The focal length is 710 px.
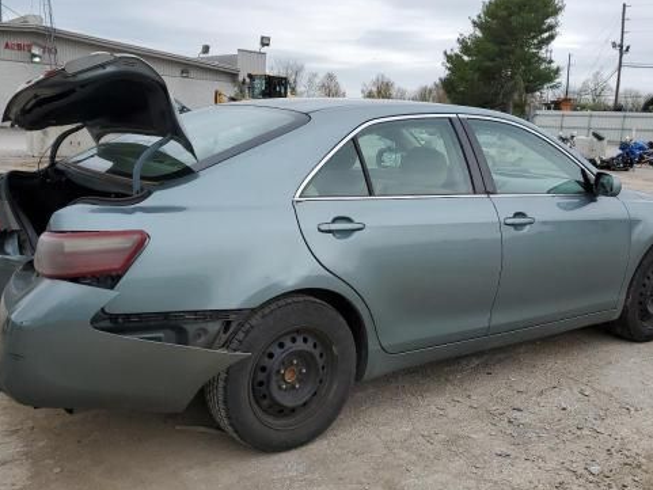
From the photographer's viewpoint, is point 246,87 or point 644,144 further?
point 246,87

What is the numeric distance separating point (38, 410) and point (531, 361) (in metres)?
2.87

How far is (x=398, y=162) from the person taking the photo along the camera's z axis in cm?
355

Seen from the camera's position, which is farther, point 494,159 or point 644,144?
point 644,144

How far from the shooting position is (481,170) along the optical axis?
3.81 meters

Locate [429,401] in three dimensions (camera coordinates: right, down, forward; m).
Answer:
(0.56, 0.85, 3.79)

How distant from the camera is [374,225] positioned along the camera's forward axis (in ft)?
10.7

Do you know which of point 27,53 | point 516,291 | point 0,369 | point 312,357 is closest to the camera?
point 0,369

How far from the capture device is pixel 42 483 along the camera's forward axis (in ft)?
9.43

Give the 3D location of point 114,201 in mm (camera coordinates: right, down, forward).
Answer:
(-820, -167, 2762)

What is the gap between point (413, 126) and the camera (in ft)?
12.0

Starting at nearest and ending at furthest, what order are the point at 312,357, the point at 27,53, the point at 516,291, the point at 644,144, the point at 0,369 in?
the point at 0,369 < the point at 312,357 < the point at 516,291 < the point at 644,144 < the point at 27,53

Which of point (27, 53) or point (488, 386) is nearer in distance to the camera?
point (488, 386)

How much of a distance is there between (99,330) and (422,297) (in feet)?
5.07

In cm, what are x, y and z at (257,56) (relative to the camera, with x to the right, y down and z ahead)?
(-408, -1112, 4237)

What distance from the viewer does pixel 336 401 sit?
3253 millimetres

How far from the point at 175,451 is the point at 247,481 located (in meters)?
0.43

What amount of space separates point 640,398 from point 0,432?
334 centimetres

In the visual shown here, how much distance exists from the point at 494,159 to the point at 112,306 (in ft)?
7.47

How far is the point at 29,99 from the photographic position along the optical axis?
10.3ft

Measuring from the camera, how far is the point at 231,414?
2.96m

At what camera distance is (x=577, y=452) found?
3.25 m

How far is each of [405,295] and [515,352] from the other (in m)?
1.55
